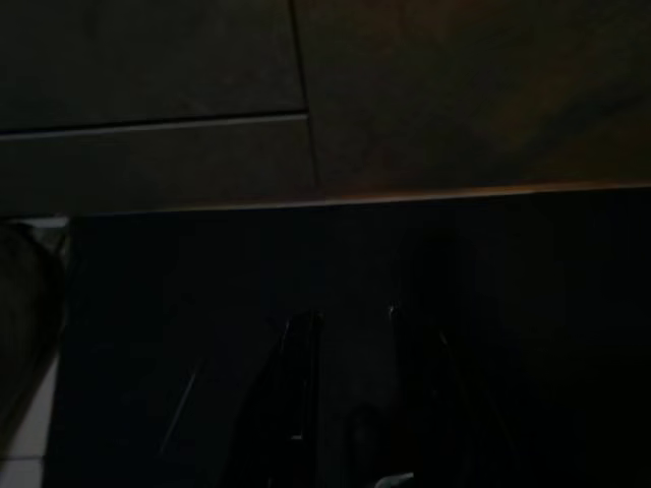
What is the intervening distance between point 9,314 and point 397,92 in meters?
0.678

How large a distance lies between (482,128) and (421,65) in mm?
149

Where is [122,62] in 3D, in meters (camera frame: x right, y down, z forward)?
(-0.169, -0.147, 0.336)

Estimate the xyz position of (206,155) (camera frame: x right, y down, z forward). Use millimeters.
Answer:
(-148, -105, 504)

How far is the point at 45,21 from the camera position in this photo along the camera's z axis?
293 millimetres

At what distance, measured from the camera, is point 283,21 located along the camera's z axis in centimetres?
30.2

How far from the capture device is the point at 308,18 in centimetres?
30.0

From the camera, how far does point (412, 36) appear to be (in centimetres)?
32.0

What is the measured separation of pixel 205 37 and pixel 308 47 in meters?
0.079

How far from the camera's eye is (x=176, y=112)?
40.9cm

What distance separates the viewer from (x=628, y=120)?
1.523 feet

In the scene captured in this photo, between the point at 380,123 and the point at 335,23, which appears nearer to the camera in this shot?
the point at 335,23

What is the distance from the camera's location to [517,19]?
30.9 cm

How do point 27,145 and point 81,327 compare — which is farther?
point 81,327

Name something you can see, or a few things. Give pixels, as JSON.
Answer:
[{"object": "dark mat", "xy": [305, 306]}]

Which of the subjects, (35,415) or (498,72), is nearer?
(498,72)

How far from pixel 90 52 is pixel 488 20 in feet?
1.022

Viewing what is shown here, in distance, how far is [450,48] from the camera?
13.23 inches
